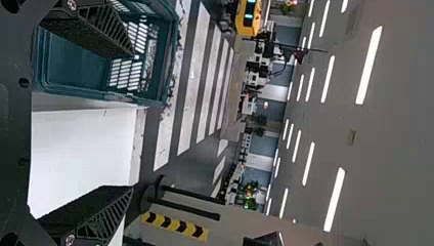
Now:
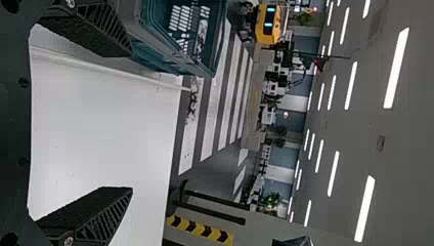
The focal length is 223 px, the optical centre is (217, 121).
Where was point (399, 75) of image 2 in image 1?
[371, 72]
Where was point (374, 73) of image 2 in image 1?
[349, 68]
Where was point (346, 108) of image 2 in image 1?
[322, 101]
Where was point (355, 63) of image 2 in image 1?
[333, 56]
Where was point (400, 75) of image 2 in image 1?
[372, 73]
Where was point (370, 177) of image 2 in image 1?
[340, 169]
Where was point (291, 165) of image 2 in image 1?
[270, 153]
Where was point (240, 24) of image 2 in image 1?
[219, 14]
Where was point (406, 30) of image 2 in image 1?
[380, 28]
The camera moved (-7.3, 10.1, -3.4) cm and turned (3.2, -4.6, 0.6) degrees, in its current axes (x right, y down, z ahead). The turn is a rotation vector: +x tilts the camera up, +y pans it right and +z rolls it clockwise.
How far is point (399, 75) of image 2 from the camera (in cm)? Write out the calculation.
Match in image 1: (371, 72)
Lens distortion: small
Corrected for the turn = (371, 72) rotated by (-3.2, 4.6, -0.6) degrees = (397, 81)
Disparity in y = 81 - 75 = 6 px, too small to triangulate
Estimated depth ≈ 339.2 cm
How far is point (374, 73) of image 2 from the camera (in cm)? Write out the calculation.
Match in image 1: (349, 68)
Lens distortion: small
Corrected for the turn = (349, 68) rotated by (-3.2, 4.6, -0.6) degrees = (372, 77)
Disparity in y = 77 - 73 = 4 px, too small to triangulate
Estimated depth ≈ 446.5 cm
